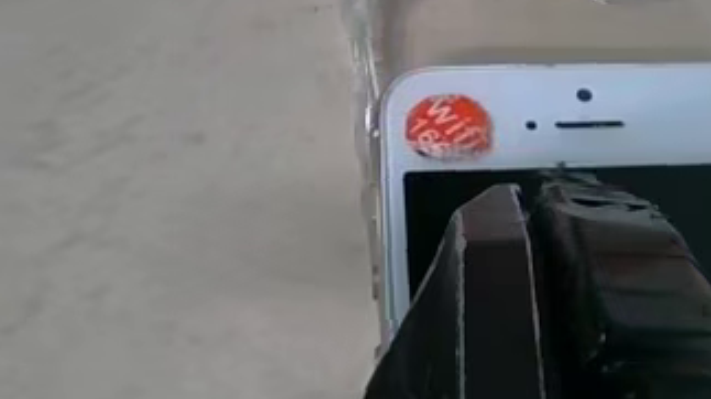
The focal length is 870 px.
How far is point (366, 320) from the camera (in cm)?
11.5
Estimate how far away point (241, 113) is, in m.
0.129
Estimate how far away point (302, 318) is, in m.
0.116
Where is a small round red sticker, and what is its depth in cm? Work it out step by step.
Pixel: (445, 124)
Endpoints: (406, 126), (491, 126)
Span in the image = 491 - 406 = 85 px
Physical span ~ 1.2 cm
Distance from the camera = focal length * physical span / span in the image = 870 * 1.2 / 85 = 12.3 cm
